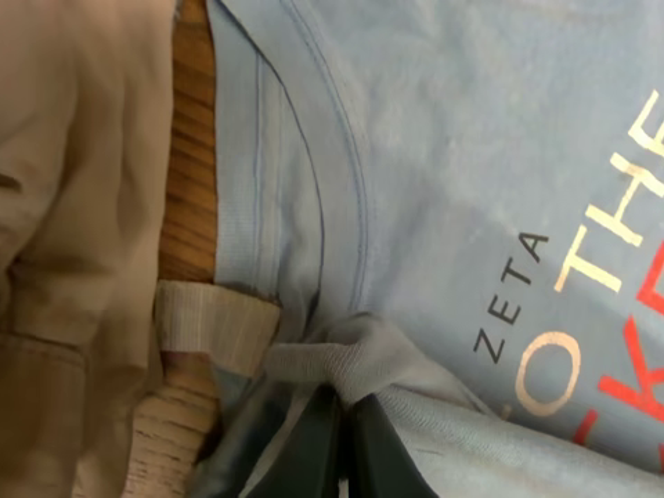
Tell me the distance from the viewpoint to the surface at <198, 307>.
approximately 17.1 cm
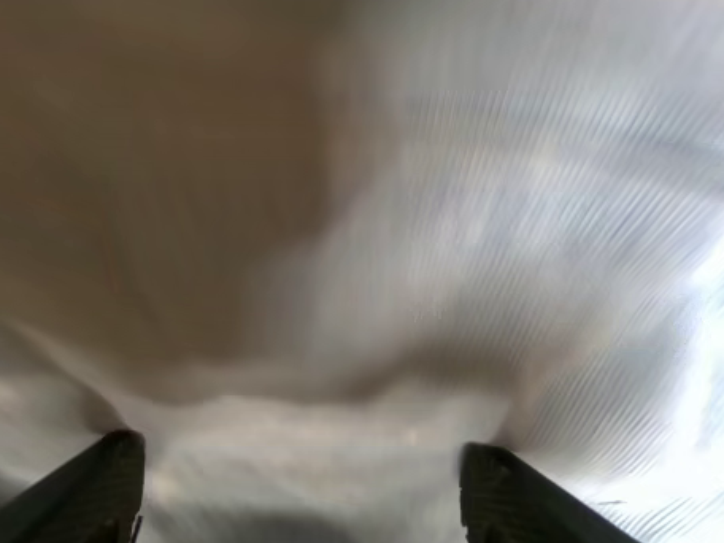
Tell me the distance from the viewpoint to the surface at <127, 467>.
approximately 8.5 cm
